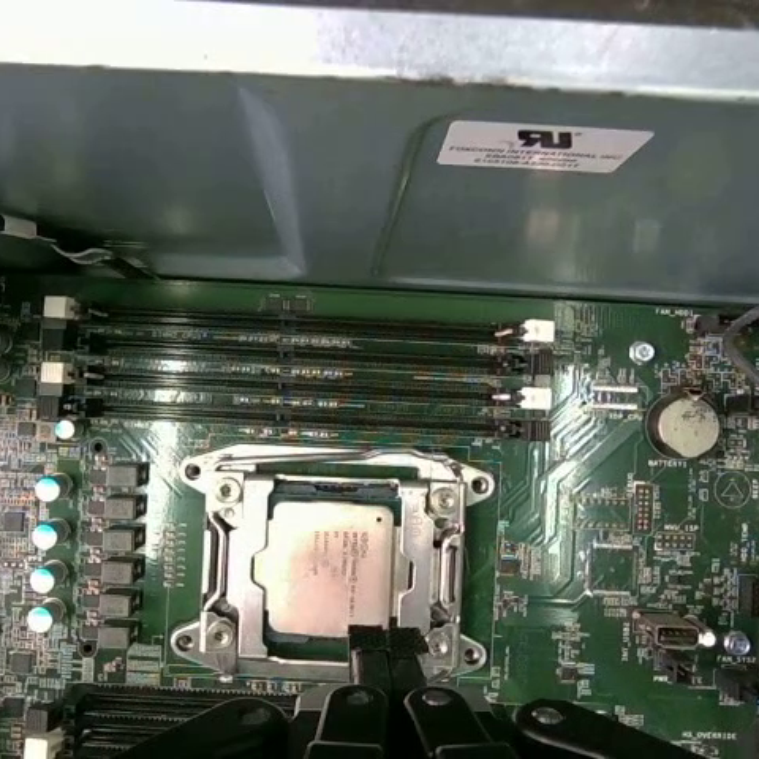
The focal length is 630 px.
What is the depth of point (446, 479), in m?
0.204
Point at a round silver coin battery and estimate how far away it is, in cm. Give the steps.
Location: (687, 424)
Endpoints: (645, 426), (720, 426)
Size in pixels = 720 - 645 = 75 px
Physical size: about 2.3 cm
Distance from the camera = focal length * physical size / size in pixels = 630 * 2.3 / 75 = 19.3 cm
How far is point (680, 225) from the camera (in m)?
0.133
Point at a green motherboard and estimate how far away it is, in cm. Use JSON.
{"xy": [592, 539], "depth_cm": 20.6}
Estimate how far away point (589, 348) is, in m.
0.208
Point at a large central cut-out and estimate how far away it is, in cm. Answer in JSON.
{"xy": [326, 570], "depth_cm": 19.7}
